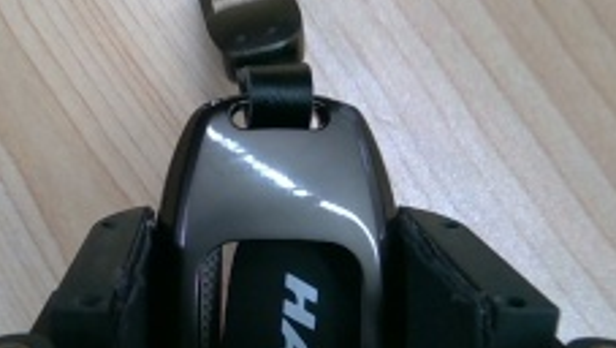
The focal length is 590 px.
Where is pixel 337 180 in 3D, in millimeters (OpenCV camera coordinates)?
(4, 1, 88)

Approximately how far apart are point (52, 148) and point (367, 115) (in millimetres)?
80

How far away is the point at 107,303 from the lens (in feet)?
0.215

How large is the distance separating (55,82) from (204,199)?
3.34 inches

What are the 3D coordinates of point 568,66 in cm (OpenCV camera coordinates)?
(6.4, -2.6, 15.9)

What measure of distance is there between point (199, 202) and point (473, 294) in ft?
0.127

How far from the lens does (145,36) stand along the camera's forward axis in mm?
151

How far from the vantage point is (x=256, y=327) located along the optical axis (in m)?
0.082

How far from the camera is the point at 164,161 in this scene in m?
0.147

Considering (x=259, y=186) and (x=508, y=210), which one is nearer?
(x=259, y=186)

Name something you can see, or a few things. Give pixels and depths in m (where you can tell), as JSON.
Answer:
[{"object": "metal buckle", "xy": [256, 9]}, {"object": "glossy black car key fob", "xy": [280, 303], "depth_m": 0.082}]

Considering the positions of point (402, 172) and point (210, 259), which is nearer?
point (210, 259)

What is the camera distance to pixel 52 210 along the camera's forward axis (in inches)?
5.62

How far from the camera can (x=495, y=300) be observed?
0.228 feet

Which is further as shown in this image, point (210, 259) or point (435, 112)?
point (435, 112)

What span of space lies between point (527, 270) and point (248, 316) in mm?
93

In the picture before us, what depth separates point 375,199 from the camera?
8.9 centimetres

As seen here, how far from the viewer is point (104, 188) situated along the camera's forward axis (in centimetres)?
14.5
